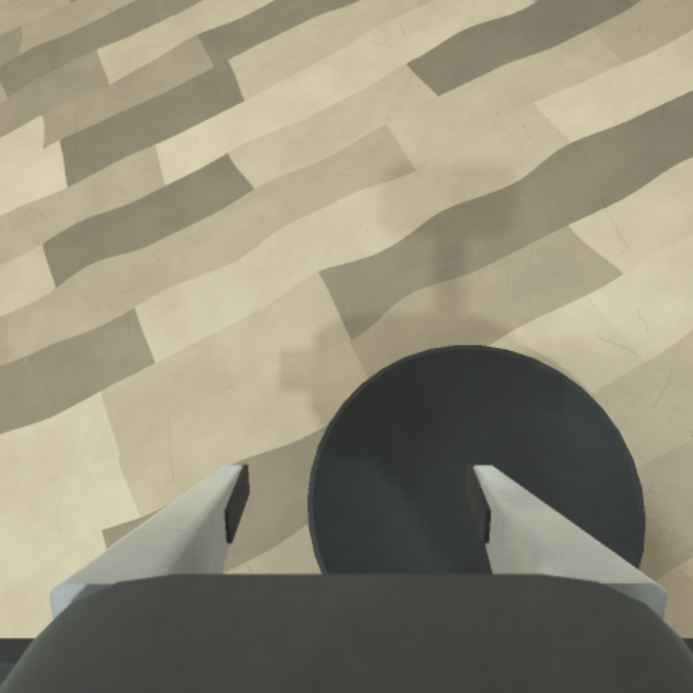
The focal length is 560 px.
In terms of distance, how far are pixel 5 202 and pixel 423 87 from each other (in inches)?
15.51

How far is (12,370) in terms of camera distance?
1.450ft

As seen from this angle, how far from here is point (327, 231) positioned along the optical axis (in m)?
0.437

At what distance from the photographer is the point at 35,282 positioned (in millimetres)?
476

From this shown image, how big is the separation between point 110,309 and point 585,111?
404 mm

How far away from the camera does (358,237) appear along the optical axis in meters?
0.429

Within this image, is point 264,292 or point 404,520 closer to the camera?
point 404,520

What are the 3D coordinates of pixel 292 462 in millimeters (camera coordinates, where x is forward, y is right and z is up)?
(365, -35, -76)

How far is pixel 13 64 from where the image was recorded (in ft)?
2.017

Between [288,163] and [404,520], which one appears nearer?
[404,520]

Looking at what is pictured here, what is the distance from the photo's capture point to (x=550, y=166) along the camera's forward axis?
1.380 feet

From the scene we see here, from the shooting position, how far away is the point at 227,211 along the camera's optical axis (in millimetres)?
466

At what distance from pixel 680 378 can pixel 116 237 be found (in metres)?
0.437

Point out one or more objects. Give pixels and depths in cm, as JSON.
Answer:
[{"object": "bowl", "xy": [426, 445], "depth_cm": 34.7}]

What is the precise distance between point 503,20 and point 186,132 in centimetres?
29.9

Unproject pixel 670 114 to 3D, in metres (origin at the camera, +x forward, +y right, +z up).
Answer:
(0.418, 0.243, 0.174)

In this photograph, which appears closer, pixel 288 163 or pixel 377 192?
pixel 377 192

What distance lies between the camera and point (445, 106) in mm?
467
